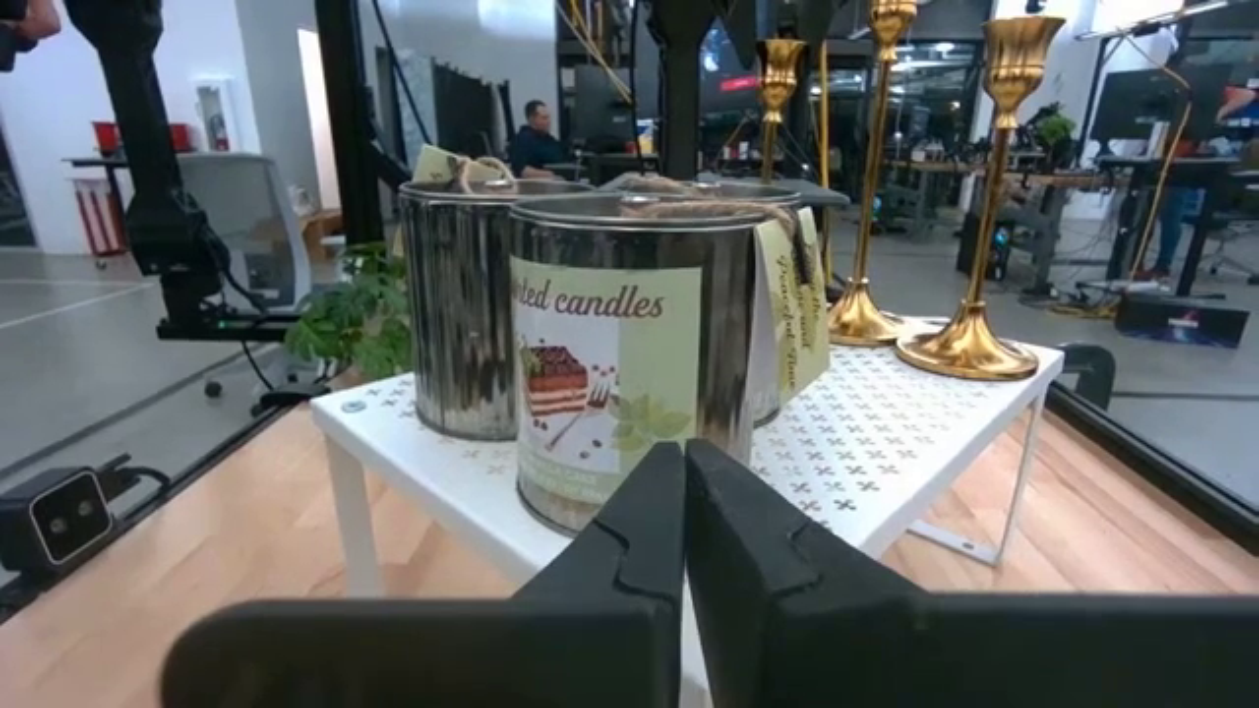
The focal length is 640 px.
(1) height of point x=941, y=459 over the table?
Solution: around 5.5 inches
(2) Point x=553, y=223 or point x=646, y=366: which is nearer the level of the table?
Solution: point x=646, y=366
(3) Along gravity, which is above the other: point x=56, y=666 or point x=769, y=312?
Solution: point x=769, y=312
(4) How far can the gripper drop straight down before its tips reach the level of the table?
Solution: around 7.8 inches
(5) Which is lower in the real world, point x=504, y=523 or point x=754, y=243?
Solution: point x=504, y=523
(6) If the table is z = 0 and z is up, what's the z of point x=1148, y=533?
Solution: around 0.0 inches
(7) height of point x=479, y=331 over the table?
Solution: around 7.2 inches
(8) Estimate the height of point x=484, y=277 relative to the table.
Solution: around 8.0 inches
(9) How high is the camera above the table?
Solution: around 9.9 inches
